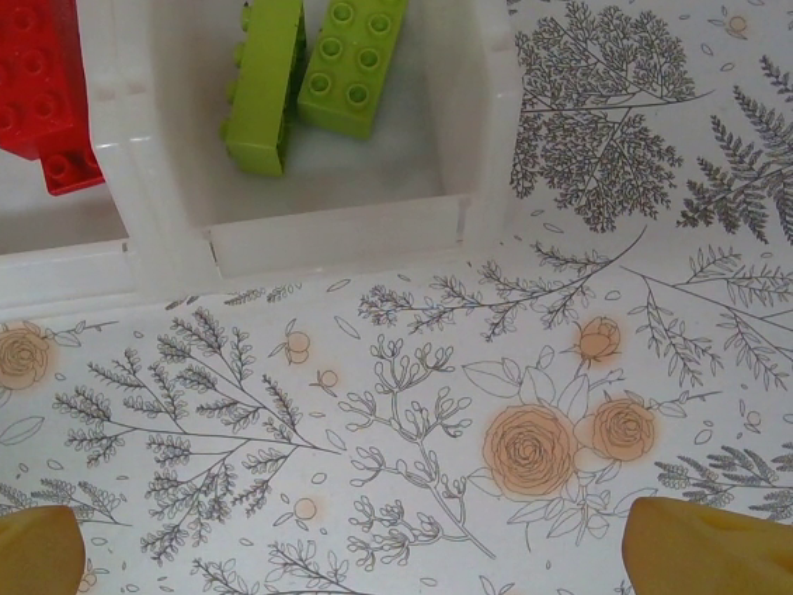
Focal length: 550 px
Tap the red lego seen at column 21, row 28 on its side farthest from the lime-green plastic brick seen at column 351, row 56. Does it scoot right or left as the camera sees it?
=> Right
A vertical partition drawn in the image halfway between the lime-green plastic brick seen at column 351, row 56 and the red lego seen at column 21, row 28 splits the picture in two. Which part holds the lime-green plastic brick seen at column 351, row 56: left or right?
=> Right
